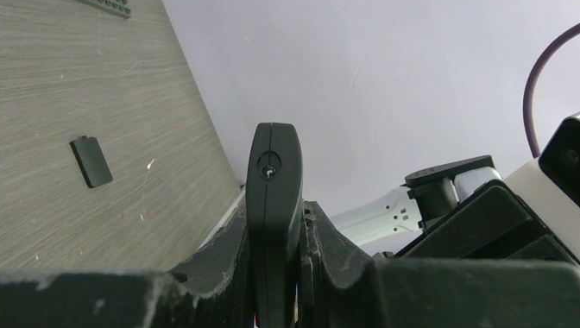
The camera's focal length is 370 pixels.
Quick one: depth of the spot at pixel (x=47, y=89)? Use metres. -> 0.400m
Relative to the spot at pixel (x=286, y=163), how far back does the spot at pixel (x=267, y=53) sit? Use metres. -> 0.692m
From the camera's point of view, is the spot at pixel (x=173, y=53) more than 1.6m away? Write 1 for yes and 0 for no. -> 0
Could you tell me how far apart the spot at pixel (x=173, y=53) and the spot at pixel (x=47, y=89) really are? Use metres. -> 0.355m
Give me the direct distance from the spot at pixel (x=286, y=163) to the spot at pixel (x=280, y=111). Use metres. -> 0.732m
